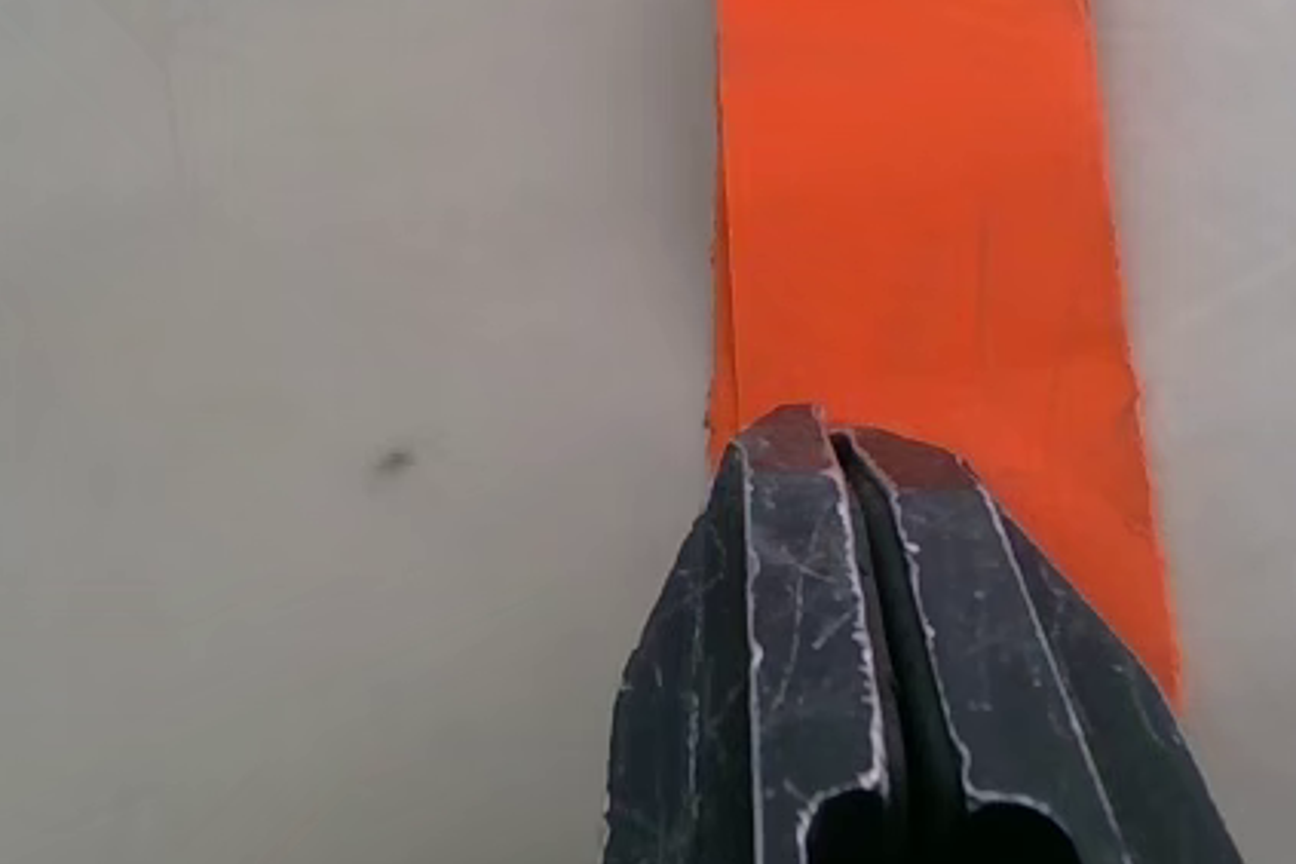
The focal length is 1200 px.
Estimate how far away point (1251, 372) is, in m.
0.103
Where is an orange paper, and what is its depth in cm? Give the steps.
Location: (920, 280)
Opposite edges: (721, 164), (1101, 117)
Span in pixels = √((1101 − 721)² + (164 − 117)²) = 383 px
True span ≈ 3.5 cm
Depth = focal length × true span / span in pixels = 1200 × 3.5 / 383 = 11.0 cm
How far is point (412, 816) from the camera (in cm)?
9.2
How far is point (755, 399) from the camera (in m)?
0.104
